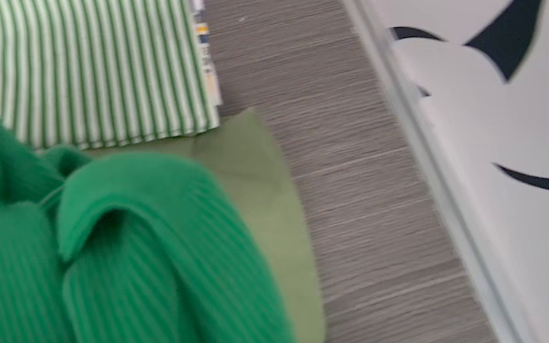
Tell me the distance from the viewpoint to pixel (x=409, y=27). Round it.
17 inches
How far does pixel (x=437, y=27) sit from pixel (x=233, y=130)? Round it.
9 inches
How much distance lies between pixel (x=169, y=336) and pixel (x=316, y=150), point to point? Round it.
11 inches
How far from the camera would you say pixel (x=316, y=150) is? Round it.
13 inches
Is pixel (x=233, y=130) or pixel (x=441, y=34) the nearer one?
Pixel (x=233, y=130)
